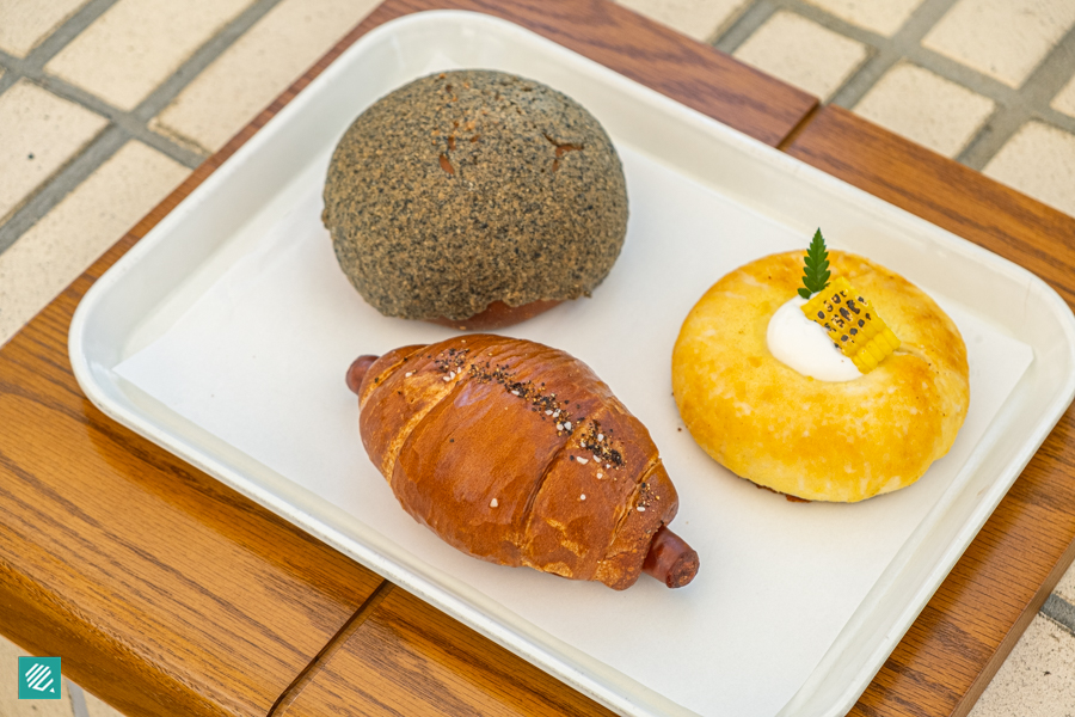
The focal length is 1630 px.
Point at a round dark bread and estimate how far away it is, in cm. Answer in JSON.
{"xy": [473, 196], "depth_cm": 57.8}
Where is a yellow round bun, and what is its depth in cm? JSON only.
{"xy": [809, 409], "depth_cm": 56.4}
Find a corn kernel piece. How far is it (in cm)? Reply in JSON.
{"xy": [852, 324], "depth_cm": 56.6}
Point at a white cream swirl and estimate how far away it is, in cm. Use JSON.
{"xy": [806, 345], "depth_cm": 56.9}
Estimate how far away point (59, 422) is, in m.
0.60
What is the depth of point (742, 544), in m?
0.57
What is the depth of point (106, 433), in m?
0.60
